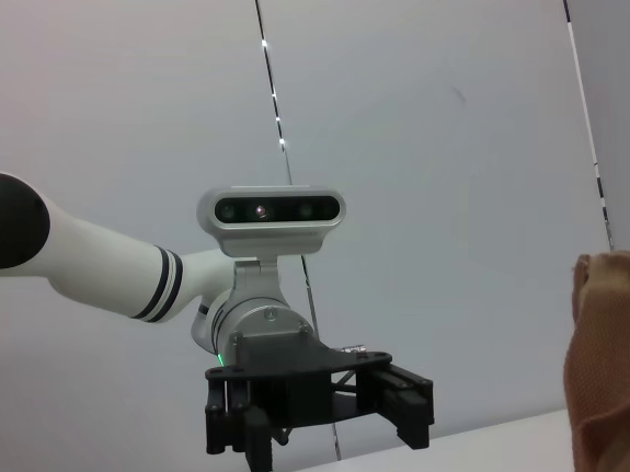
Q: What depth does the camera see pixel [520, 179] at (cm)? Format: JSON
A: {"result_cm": 87.2}
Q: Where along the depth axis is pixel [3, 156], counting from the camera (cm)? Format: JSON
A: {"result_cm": 81.1}
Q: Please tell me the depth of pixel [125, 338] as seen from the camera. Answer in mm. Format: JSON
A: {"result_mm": 813}
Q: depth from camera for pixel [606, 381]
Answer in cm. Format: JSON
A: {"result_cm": 30.4}
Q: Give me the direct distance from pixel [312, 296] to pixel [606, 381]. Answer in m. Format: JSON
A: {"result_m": 0.555}
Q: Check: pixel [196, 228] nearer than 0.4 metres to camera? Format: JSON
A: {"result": false}
